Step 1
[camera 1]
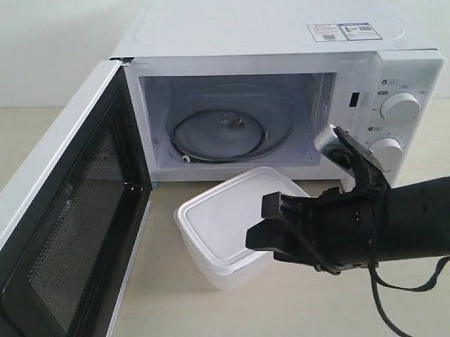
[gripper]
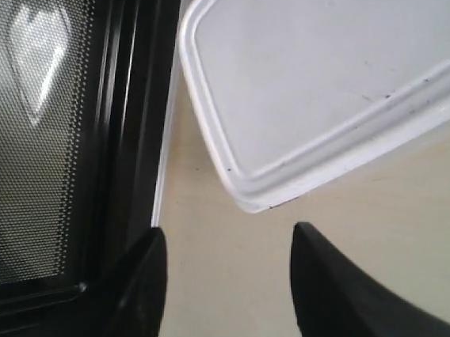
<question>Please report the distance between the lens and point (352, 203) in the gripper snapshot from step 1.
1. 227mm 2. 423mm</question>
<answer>1. 227mm</answer>
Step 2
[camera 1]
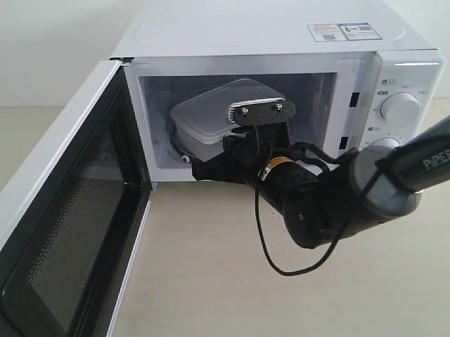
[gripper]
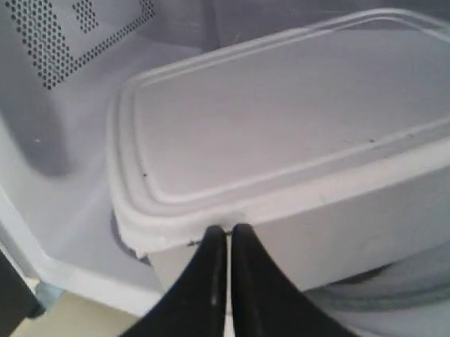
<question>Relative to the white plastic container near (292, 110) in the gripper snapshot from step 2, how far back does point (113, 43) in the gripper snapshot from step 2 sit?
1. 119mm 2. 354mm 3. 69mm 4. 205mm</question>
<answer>1. 119mm</answer>
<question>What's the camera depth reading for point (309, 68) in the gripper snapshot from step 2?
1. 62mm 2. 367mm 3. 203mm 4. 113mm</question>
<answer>3. 203mm</answer>
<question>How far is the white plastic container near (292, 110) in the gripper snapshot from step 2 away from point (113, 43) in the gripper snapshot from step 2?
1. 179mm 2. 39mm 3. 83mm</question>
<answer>1. 179mm</answer>
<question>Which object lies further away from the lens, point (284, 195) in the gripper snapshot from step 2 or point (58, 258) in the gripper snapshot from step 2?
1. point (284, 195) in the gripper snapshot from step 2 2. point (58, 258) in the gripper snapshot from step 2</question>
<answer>2. point (58, 258) in the gripper snapshot from step 2</answer>
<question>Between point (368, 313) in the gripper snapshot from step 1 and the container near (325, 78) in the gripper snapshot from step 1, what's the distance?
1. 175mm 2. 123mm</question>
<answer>2. 123mm</answer>
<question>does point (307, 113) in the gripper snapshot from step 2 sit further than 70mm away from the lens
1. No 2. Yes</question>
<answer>2. Yes</answer>
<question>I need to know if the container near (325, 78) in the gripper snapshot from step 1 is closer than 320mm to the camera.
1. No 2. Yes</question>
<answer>2. Yes</answer>
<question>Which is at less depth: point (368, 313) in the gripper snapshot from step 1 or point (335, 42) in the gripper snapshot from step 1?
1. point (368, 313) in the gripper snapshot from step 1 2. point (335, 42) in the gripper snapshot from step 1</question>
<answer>1. point (368, 313) in the gripper snapshot from step 1</answer>
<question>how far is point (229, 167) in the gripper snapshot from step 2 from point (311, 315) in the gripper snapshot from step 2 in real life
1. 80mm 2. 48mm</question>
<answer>1. 80mm</answer>
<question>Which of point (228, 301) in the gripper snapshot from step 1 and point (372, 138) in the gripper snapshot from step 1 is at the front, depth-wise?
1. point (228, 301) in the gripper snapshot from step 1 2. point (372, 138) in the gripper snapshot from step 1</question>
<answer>2. point (372, 138) in the gripper snapshot from step 1</answer>
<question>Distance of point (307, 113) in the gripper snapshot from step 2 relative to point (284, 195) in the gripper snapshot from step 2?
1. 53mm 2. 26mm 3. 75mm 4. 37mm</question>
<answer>1. 53mm</answer>
